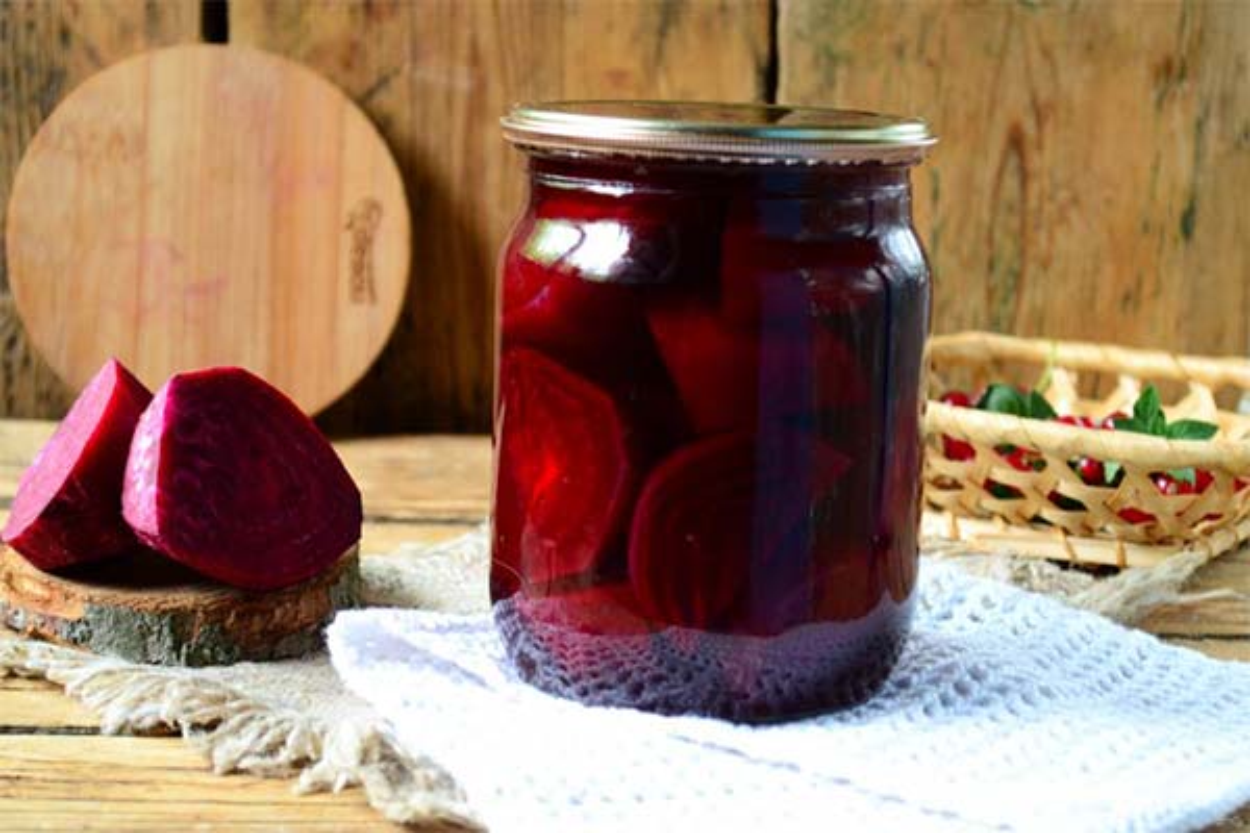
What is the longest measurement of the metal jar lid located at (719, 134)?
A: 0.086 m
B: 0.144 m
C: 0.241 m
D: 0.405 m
A
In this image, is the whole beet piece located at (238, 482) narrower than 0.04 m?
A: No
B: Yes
A
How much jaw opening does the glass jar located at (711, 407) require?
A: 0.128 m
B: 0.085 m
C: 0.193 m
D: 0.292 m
B
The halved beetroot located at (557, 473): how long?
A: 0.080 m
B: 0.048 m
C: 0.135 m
B
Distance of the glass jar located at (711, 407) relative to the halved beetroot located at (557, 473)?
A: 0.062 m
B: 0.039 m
B
